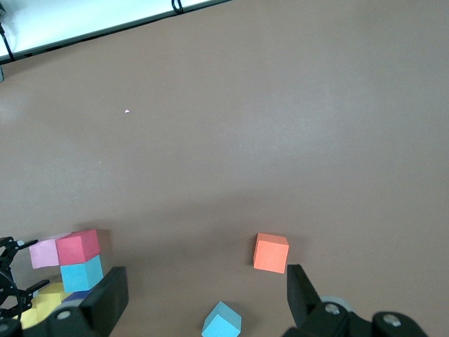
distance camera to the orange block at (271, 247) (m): 0.547
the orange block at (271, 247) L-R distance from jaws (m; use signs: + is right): 0.106
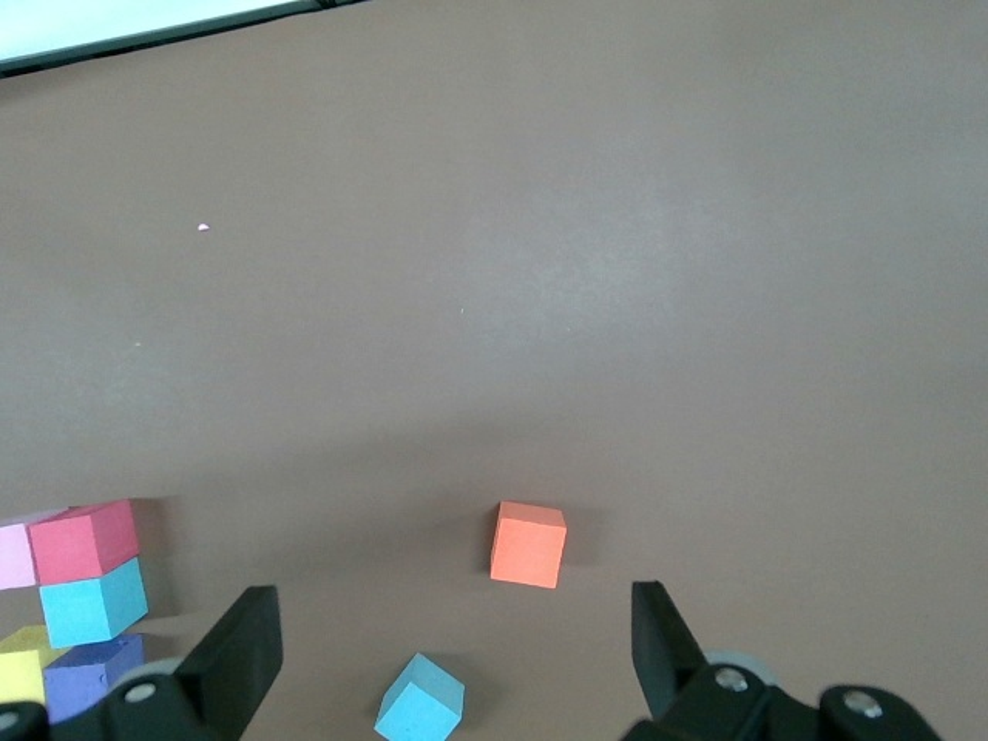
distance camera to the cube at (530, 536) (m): 0.551
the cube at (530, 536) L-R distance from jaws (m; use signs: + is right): 0.044
